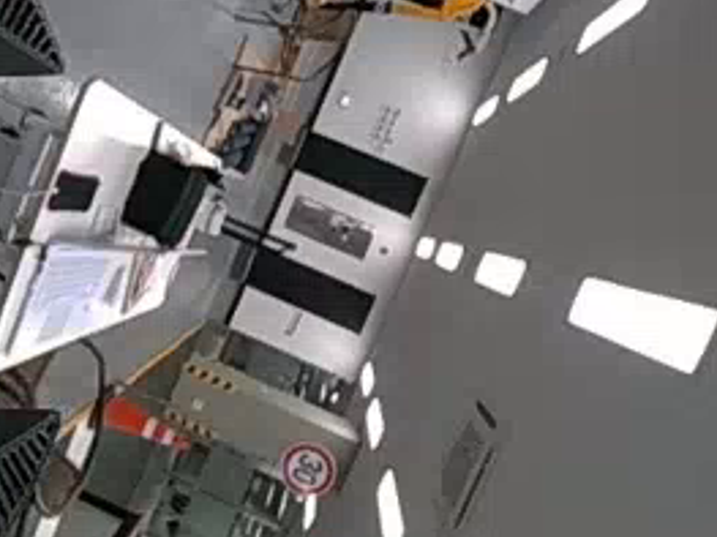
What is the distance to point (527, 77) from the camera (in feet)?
23.46

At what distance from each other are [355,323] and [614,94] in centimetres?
589.8

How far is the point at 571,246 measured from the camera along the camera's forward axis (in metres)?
4.08

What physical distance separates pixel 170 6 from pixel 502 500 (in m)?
3.25

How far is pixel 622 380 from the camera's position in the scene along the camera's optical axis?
115.08 inches

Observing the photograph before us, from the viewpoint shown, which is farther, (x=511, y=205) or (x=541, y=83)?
(x=541, y=83)

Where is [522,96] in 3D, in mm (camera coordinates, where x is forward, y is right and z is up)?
(6979, 1849, 1981)

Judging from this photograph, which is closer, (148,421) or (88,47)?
(88,47)

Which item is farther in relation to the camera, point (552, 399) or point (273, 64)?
point (273, 64)

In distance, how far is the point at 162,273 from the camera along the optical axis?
1.95 meters

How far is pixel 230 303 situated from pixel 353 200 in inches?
100.75

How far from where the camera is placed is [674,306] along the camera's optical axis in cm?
277.6

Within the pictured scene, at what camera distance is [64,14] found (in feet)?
6.50

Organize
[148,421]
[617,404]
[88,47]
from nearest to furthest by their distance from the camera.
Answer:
1. [88,47]
2. [617,404]
3. [148,421]

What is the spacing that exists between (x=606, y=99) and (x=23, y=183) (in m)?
4.01

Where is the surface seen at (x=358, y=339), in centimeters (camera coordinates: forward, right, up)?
(962.0, -3.1, -112.9)

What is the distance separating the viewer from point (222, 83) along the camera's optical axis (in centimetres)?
410.1

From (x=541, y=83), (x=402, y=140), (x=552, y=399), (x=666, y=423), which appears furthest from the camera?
(x=402, y=140)

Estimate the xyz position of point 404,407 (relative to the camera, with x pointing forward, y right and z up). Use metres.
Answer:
(6.345, 0.459, -1.446)

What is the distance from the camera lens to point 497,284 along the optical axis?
5179 millimetres

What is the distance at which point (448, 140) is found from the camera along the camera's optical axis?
30.318 ft

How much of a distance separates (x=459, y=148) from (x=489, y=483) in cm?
636.1

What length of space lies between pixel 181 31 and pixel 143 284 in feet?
6.18
